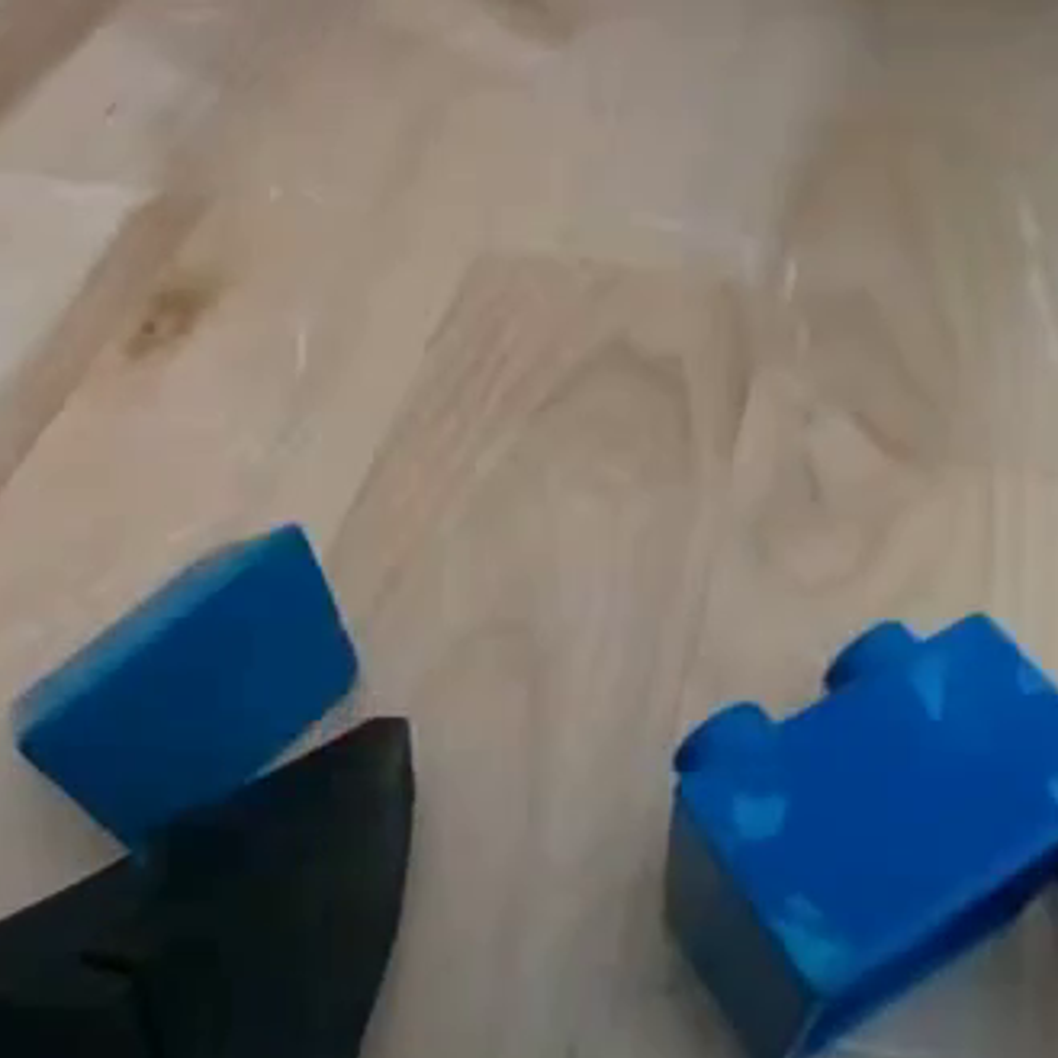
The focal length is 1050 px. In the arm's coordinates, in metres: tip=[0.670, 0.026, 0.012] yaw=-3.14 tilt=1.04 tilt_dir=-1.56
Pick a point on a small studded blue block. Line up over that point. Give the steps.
Small studded blue block: pixel (889, 831)
Going straight down, the gripper lands at: (731, 783)
Offset right in the picture ≈ 0.008 m
Offset up in the picture ≈ -0.020 m
Picture right, in the arm's axes = (cos(yaw), sin(yaw)) = (cos(-3.14), sin(-3.14)) = (-1.000, -0.002)
Picture up, in the arm's axes = (-sin(yaw), cos(yaw)) = (0.002, -1.000)
Move = offset right × picture right + offset up × picture up = 0.008 × (-1.000, -0.002) + (-0.020) × (0.002, -1.000) = (-0.008, 0.020) m
Target = tip + move = (0.670, 0.026) + (-0.008, 0.020) = (0.662, 0.046) m
Length of the move = √((-0.008)² + 0.020²) = 0.022 m
Lined up to begin with (within 0.02 m)? 0.022 ≥ 0.02, so no
